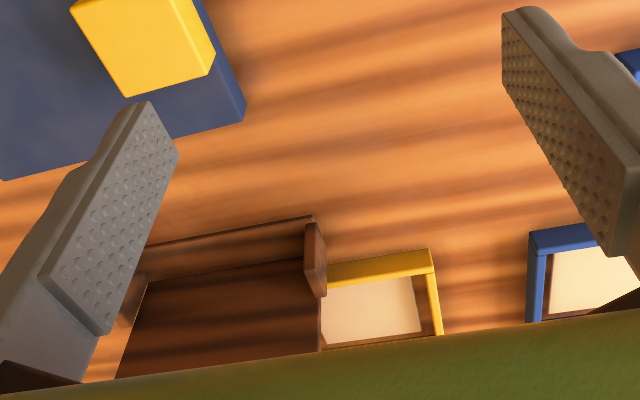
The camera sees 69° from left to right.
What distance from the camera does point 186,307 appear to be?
38.7 cm

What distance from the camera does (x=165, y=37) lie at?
0.230 metres

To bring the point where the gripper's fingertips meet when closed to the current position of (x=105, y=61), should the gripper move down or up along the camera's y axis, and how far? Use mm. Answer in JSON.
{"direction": "up", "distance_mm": 38}

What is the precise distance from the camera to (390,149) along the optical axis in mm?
331

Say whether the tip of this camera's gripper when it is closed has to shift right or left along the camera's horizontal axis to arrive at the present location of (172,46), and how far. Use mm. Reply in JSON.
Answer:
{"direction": "left", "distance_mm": 74}

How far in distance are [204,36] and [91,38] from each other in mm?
55

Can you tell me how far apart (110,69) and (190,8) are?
0.052m

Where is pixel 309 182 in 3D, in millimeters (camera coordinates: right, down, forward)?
(-8, -13, 352)

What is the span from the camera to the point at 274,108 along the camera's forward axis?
1.018 ft

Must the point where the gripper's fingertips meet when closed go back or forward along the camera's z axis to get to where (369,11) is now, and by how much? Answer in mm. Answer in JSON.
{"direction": "forward", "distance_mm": 126}

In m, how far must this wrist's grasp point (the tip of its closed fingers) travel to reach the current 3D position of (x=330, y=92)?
0.164

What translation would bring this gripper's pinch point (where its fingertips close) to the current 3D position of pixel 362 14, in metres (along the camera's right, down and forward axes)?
(0.024, -0.074, 0.127)

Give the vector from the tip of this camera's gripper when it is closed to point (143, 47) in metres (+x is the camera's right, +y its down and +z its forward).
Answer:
(-0.089, -0.043, 0.091)

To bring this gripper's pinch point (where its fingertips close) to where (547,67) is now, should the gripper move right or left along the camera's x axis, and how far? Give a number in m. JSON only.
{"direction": "right", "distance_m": 0.048}

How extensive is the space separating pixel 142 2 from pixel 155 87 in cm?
4.4

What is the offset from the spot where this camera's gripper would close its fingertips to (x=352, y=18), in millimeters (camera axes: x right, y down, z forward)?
(18, -72, 128)

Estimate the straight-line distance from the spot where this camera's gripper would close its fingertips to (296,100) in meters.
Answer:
0.168

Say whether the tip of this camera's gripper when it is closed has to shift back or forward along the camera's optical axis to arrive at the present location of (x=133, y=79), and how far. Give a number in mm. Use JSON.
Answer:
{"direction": "forward", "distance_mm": 102}

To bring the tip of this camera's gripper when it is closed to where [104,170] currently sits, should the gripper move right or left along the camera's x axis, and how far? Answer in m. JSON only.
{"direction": "left", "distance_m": 0.055}

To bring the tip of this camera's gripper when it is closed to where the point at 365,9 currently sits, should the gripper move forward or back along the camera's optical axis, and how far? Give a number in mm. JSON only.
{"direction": "forward", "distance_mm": 125}
